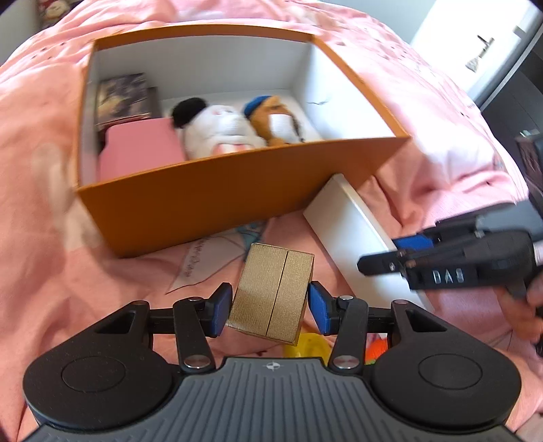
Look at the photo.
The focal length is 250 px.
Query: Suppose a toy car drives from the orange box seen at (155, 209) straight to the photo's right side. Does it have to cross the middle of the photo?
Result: yes
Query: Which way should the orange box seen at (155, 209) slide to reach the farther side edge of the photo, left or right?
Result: right
